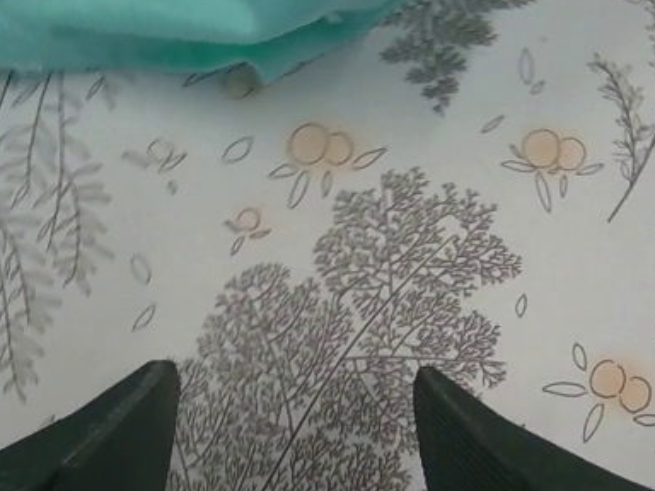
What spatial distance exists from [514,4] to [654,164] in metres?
0.06

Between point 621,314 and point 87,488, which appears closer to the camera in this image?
point 87,488

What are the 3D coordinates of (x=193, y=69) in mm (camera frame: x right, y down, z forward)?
(-34, -44, 172)

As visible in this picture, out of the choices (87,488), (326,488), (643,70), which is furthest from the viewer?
(643,70)

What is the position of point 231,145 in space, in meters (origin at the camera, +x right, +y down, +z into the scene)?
(-0.024, -0.025, 0.171)

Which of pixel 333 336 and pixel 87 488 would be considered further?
pixel 333 336

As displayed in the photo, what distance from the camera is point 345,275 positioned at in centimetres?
16.8

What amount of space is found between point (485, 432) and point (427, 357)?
0.07 metres

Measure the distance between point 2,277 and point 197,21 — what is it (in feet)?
0.26

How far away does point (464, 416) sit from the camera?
0.353 ft

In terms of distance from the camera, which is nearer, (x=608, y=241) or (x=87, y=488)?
(x=87, y=488)

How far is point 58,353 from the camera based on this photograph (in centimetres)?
16.0

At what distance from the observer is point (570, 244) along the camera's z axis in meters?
0.17

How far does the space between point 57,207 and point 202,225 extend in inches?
1.44

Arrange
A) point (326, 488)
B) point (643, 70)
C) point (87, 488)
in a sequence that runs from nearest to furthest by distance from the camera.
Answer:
point (87, 488) → point (326, 488) → point (643, 70)

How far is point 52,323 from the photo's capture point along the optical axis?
16.1 centimetres

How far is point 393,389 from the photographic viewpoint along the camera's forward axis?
164mm

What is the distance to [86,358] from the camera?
0.16 meters

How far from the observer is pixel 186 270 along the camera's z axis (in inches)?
6.51

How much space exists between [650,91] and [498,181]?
0.156ft

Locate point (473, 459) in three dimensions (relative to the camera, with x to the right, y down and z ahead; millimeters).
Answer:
(21, 31, 96)

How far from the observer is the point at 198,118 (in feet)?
0.56

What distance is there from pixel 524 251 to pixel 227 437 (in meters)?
0.09
